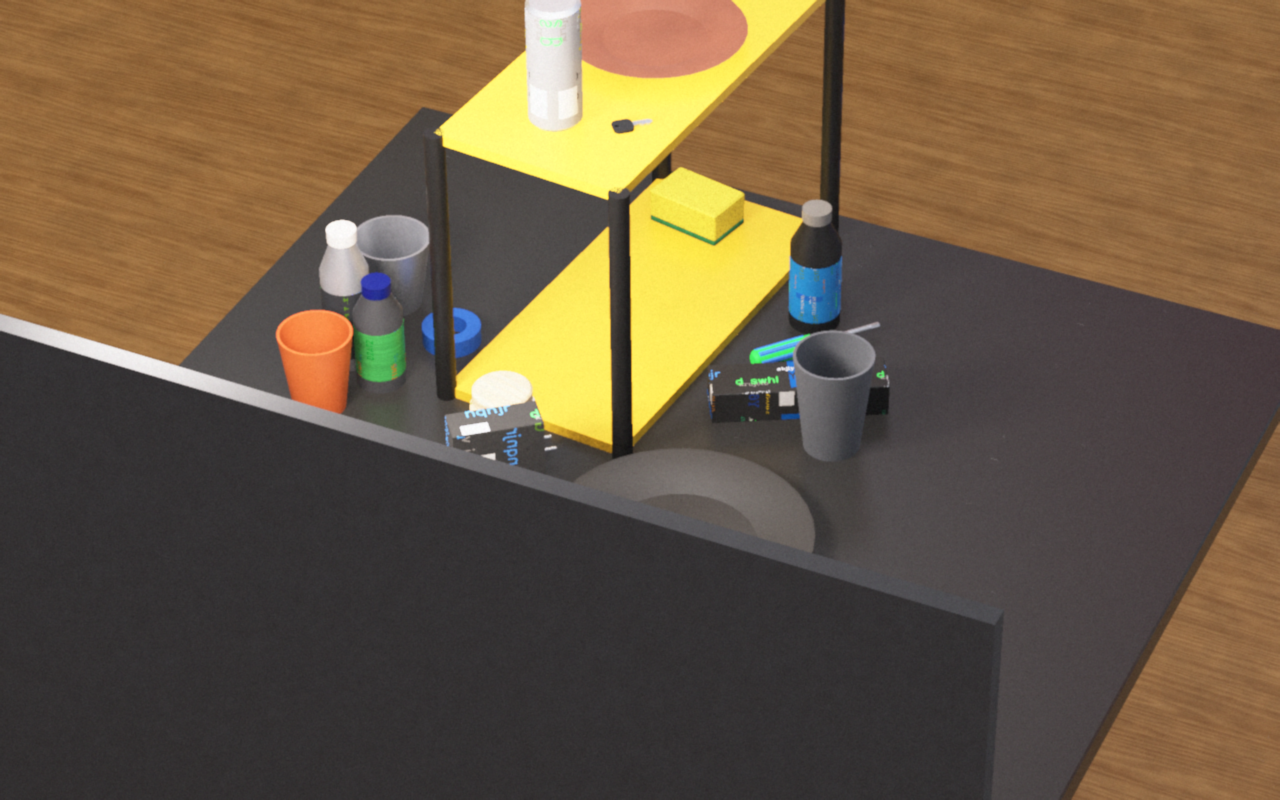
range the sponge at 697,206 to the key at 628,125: 0.38 meters
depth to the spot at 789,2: 3.80 meters
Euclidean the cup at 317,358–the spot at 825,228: 0.54 meters
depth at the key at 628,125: 3.61 meters
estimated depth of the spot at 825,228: 3.82 meters
